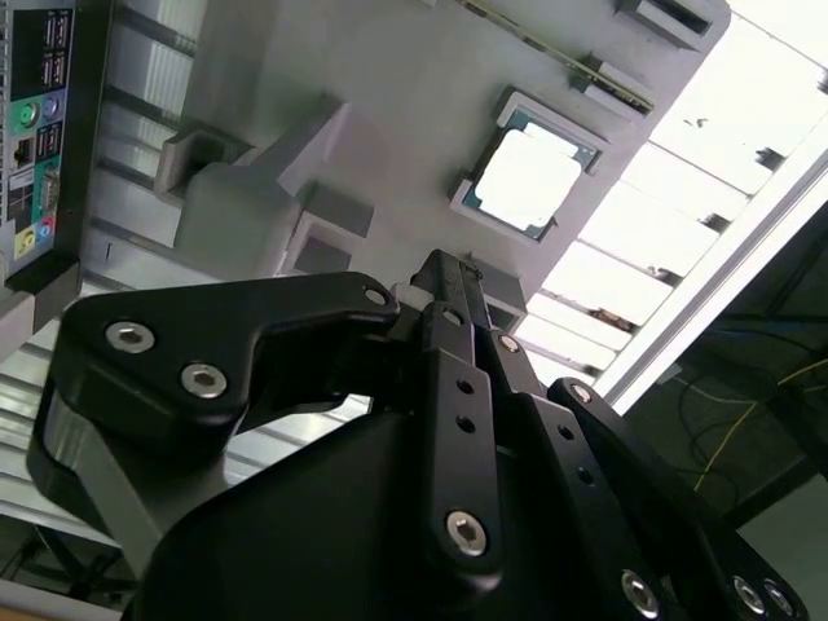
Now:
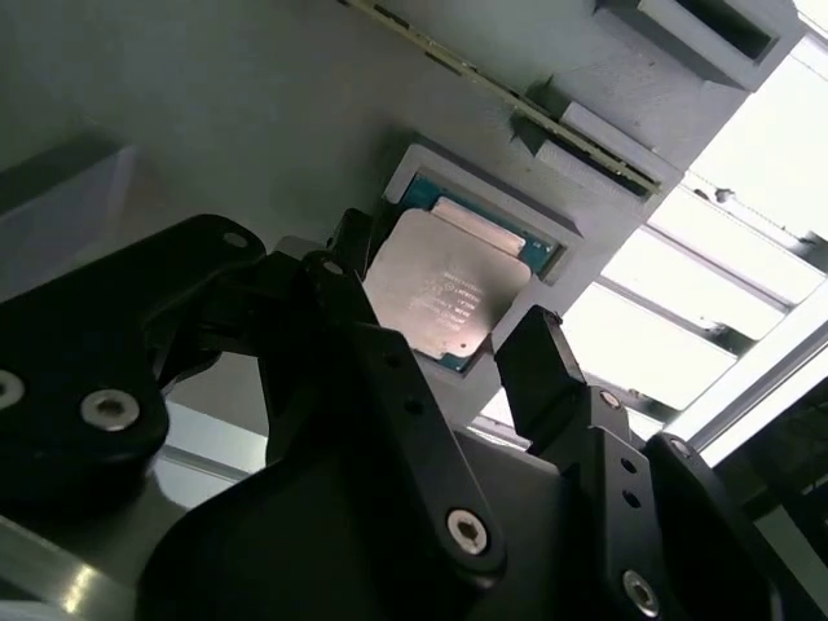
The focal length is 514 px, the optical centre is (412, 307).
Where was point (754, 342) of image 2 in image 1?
[729, 223]
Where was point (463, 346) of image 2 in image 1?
[540, 219]
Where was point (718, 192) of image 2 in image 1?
[699, 121]
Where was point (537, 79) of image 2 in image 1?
[583, 52]
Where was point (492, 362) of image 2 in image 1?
[555, 238]
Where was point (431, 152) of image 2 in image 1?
[524, 96]
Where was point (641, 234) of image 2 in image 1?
[649, 148]
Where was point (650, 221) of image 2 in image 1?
[652, 138]
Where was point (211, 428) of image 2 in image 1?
hidden
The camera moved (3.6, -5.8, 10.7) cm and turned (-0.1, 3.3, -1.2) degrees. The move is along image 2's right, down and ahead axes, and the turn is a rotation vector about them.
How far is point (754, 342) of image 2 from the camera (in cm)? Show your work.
In image 1: (729, 223)
Lens distortion: small
Corrected for the turn = (729, 223) rotated by (0.1, -3.3, 1.2) degrees = (691, 231)
Disparity in y = 231 − 342 = -111 px
Pixels from centre = 231 − 307 = -76 px
Depth = (focal length × move down − pixels from centre × move ahead) ÷ disparity = (514 × (-5.8) − (-76) × 10.7) ÷ (-111) = (-2981.2 − (-813.2)) ÷ (-111) = -2168 ÷ (-111) = 19.5 cm
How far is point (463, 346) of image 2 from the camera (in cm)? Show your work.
In image 1: (540, 219)
Lens distortion: small
Corrected for the turn = (540, 219) rotated by (0.1, -3.3, 1.2) degrees = (511, 222)
Disparity in y = 222 − 346 = -124 px
Pixels from centre = 222 − 307 = -85 px
Depth = (focal length × move down − pixels from centre × move ahead) ÷ disparity = (514 × (-5.8) − (-85) × 10.7) ÷ (-124) = (-2981.2 − (-909.5)) ÷ (-124) = -2071.7 ÷ (-124) = 16.7 cm
